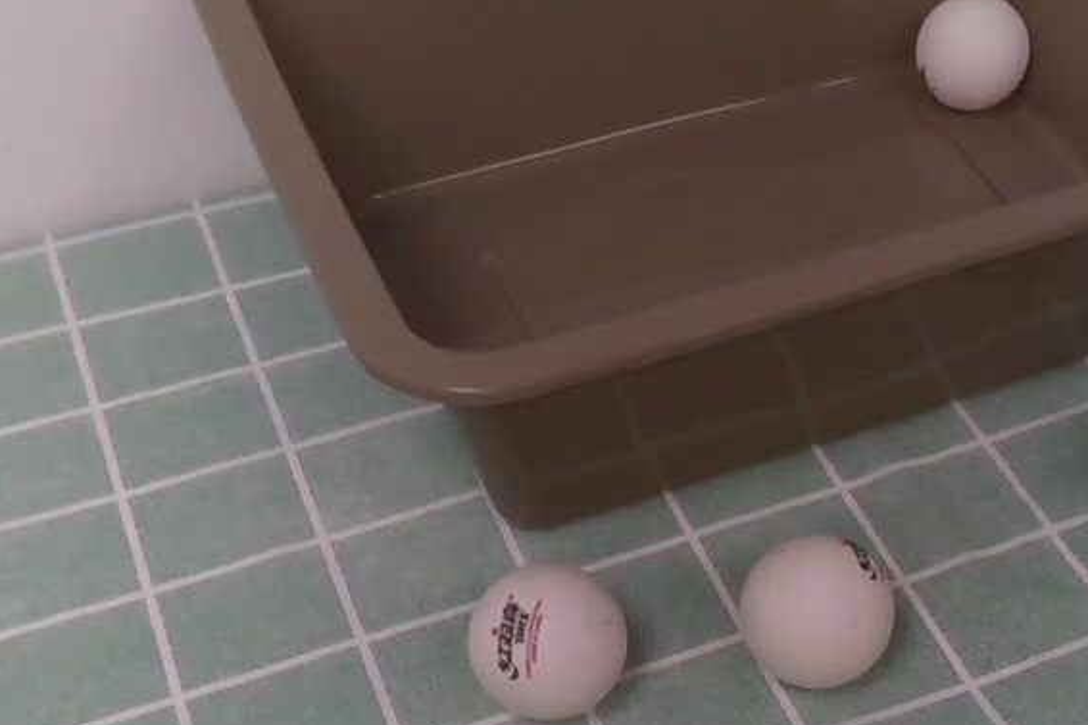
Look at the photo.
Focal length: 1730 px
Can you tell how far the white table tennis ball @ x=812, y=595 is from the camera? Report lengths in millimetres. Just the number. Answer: 429
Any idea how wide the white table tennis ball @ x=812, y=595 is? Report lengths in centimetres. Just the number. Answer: 3.8
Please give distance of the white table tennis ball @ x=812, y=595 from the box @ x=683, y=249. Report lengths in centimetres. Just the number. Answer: 18.5
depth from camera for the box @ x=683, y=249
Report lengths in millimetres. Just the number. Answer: 573
